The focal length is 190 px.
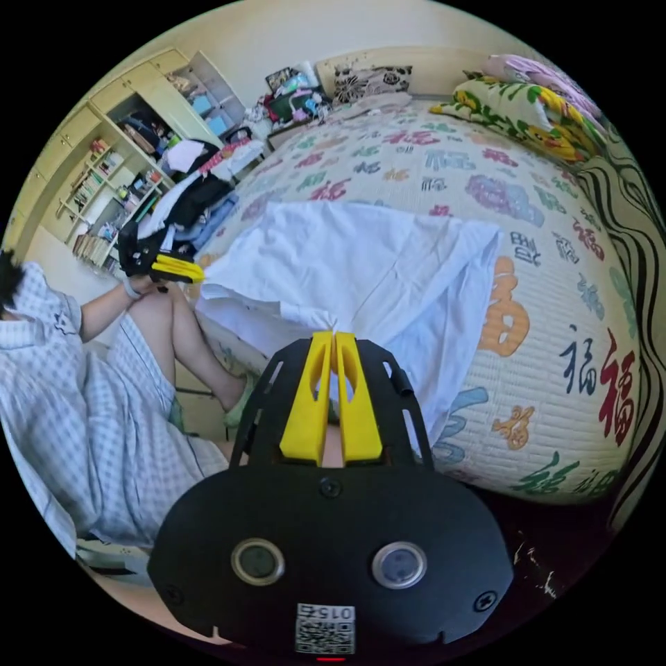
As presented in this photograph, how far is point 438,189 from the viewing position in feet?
0.92

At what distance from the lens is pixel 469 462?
6.71 inches

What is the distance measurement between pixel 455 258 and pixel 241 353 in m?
0.39

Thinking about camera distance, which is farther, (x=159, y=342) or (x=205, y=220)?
(x=205, y=220)

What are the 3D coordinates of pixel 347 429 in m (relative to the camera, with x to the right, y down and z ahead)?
(0.005, 0.033, 0.065)

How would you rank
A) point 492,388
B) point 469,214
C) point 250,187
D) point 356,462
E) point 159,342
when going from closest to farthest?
point 356,462 → point 492,388 → point 469,214 → point 159,342 → point 250,187

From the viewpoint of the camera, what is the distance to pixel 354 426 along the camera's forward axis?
66 mm

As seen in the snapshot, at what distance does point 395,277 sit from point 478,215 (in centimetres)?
21.4

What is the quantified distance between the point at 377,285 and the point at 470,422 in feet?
0.64

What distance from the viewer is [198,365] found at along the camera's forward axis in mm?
455

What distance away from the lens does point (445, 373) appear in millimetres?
192

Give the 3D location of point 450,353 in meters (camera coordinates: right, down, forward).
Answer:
(0.129, 0.017, 0.195)

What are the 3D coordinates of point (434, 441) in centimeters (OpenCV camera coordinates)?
(10.9, 11.3, 17.9)

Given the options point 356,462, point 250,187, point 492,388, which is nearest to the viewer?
point 356,462

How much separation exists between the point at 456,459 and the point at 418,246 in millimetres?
274

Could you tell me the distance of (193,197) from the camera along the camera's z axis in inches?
16.60

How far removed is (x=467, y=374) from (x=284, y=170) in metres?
0.84

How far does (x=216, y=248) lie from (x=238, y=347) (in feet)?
1.19

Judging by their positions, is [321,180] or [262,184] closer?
[321,180]

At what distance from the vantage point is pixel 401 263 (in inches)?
9.13

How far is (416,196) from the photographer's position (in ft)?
0.96

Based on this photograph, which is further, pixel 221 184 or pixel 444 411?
pixel 221 184

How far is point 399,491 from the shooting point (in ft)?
0.14
